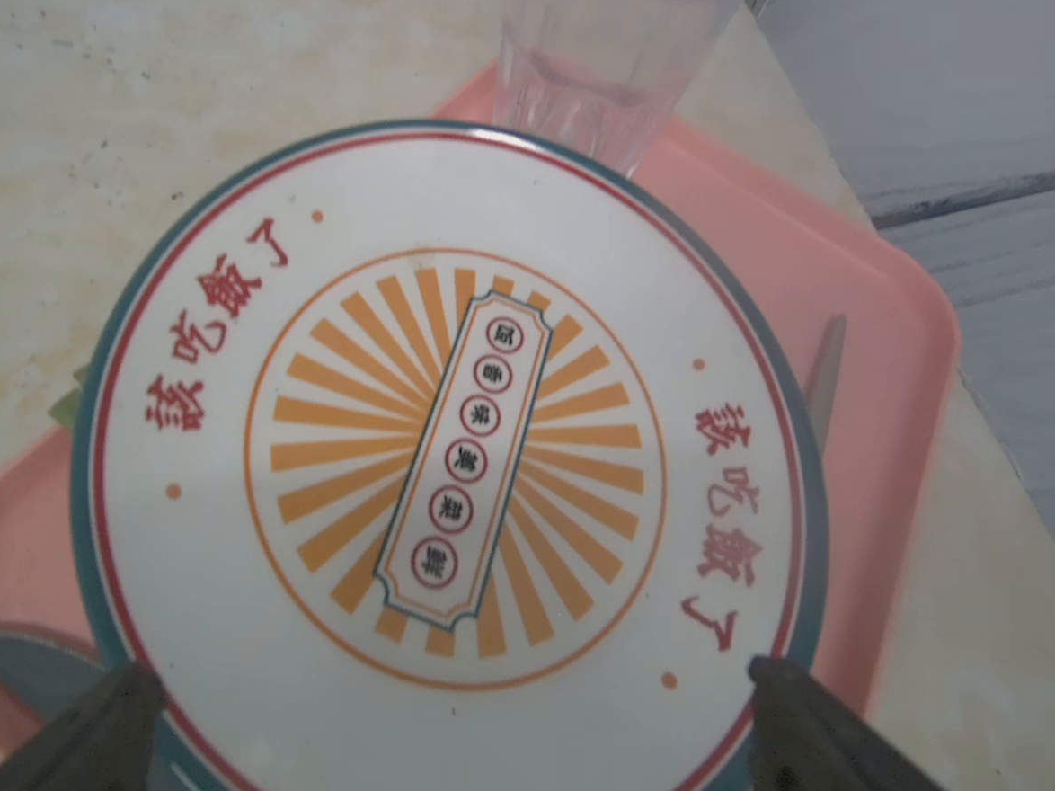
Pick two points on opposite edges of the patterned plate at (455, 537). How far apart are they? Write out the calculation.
Real span ≈ 19.8 cm
Opposite edges: (74, 477), (819, 474)
Span in pixels = √((819 - 74)² + (477 - 474)²) = 745 px
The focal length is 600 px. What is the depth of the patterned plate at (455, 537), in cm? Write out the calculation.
Distance = focal length · real span / span in pixels = 600 · 19.8 / 745 = 15.9 cm
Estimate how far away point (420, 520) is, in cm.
16.6
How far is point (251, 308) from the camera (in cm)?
18.0
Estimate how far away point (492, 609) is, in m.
0.16
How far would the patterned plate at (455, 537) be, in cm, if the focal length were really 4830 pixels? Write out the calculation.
Distance = focal length · real span / span in pixels = 4830 · 19.8 / 745 = 128.4 cm
